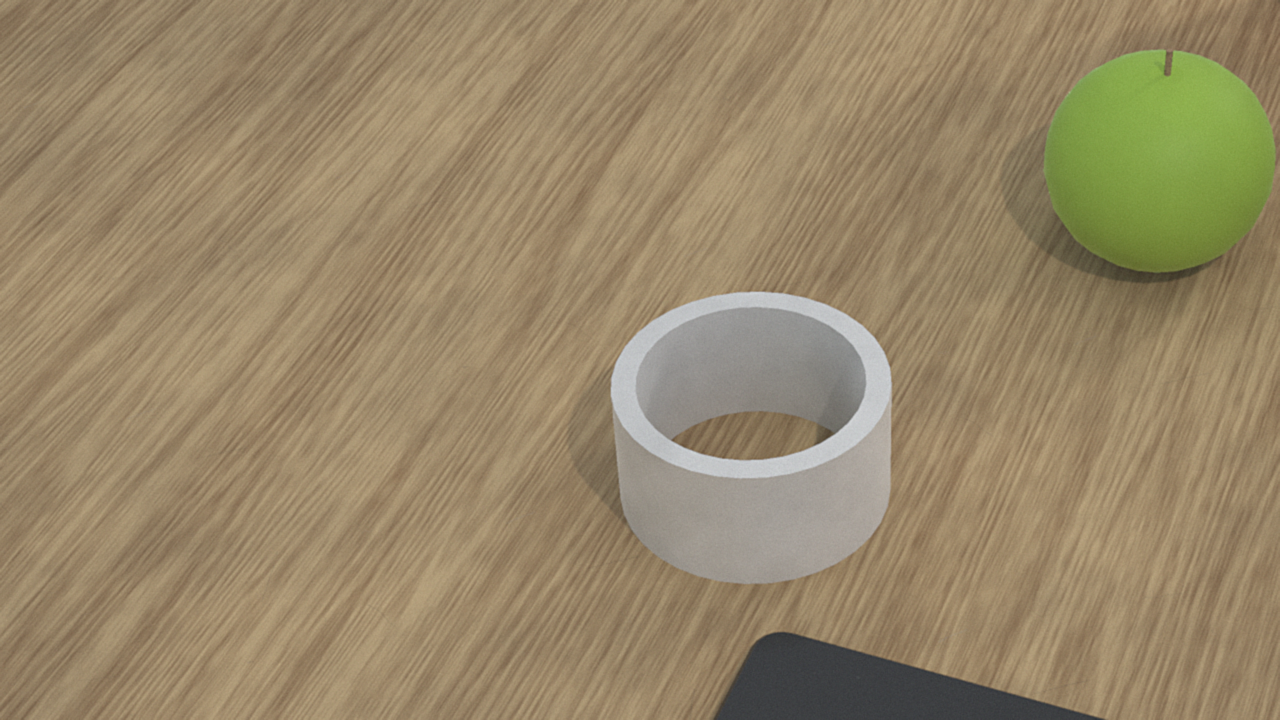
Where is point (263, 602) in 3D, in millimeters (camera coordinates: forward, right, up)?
(785, -124, -80)

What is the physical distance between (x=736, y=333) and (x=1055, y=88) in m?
0.236

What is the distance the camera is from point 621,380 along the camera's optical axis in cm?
78.5

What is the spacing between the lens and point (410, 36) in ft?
3.407

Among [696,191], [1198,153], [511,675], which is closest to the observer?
[511,675]

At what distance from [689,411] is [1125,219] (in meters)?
0.170

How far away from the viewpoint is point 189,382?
2.861ft

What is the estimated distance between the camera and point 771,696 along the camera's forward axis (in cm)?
73.1

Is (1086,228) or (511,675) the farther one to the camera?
(1086,228)

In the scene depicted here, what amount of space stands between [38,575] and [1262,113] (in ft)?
1.507

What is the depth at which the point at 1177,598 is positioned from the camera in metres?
0.762

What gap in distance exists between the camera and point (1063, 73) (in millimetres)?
987

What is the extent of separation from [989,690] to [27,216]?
450 mm

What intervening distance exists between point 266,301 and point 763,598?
246 millimetres

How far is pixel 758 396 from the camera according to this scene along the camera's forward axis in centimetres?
83.7

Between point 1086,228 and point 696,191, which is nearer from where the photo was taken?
point 1086,228

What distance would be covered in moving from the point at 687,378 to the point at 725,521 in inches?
3.04

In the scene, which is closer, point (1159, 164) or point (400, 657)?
point (400, 657)

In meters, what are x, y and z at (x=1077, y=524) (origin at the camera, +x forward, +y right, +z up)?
(0.790, 0.145, -0.055)

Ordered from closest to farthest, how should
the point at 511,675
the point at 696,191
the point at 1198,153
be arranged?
the point at 511,675
the point at 1198,153
the point at 696,191

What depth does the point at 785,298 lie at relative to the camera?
2.665 ft

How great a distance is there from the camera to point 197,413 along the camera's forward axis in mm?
859

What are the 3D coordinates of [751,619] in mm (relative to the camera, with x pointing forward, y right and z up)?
(766, 36, -84)
